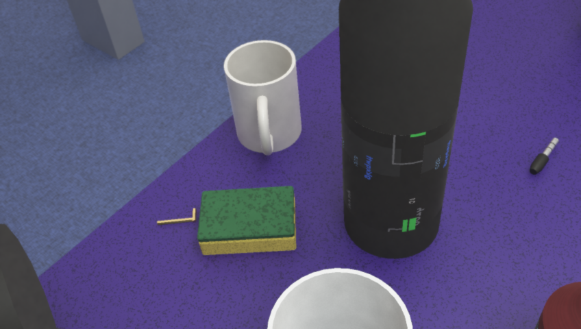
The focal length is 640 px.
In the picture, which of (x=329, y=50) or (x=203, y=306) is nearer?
(x=203, y=306)

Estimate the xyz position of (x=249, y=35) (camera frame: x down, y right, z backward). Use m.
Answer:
(-0.374, -0.120, -1.854)

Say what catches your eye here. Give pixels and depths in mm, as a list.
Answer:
- sponge (247,221): 574 mm
- plug (542,157): 618 mm
- hex key (180,220): 610 mm
- mug (264,96): 609 mm

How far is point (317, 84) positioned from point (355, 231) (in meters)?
0.23

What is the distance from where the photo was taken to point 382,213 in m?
0.52

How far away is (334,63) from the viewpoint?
2.483 ft

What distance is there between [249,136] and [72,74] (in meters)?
1.29

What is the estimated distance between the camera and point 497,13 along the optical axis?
0.80m

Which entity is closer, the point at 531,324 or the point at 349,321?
the point at 349,321

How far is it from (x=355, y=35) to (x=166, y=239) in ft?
0.95

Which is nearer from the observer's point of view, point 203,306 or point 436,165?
point 436,165

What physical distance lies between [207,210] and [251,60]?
0.17 metres

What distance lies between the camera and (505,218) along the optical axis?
587 millimetres

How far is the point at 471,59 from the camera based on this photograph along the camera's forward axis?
742mm

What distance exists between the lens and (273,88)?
60.5 centimetres

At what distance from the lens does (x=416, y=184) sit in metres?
0.49

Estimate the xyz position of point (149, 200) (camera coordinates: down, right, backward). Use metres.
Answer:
(0.036, -0.140, -0.635)

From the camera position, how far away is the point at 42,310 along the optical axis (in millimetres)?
417
